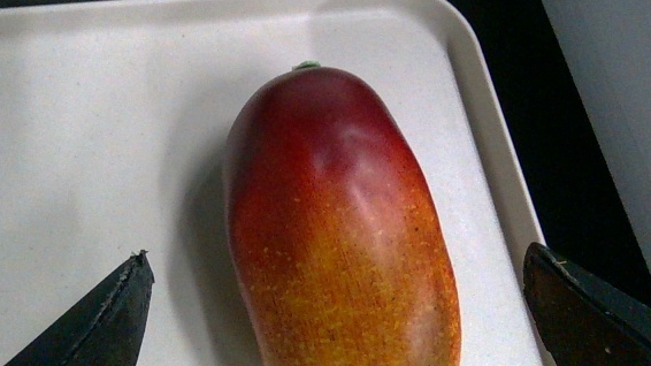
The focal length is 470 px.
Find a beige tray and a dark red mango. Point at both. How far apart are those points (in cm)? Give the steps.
Beige tray: at (52, 100), depth ≈ 17.0 cm
Dark red mango: at (341, 237), depth ≈ 10.8 cm
Offset across the image ≈ 10.7 cm
Depth offset = 17.0 - 10.8 = 6.2 cm
Straight-line distance = √(offset across the image² + depth offset²) = √(10.7² + 6.2²) = 12.4 cm
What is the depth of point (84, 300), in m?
0.083
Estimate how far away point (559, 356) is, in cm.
8.8
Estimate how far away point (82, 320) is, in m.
0.078
